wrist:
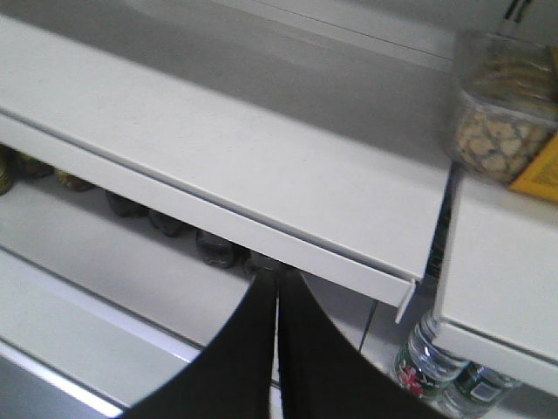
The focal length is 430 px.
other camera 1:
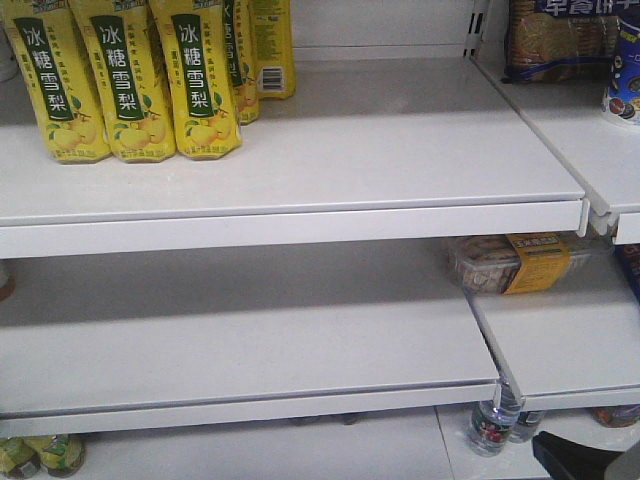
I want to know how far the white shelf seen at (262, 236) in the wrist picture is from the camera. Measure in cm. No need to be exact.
36
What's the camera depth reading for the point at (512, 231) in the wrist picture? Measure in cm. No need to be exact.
37
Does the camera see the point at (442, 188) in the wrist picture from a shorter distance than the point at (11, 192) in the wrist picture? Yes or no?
yes
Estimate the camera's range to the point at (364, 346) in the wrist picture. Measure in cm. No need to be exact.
50
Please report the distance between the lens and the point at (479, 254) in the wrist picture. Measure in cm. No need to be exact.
35
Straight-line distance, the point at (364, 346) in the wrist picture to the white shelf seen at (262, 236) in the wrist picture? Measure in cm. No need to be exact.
23
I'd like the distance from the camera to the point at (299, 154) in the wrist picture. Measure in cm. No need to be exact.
42
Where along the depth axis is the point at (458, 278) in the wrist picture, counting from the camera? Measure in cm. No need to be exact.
33
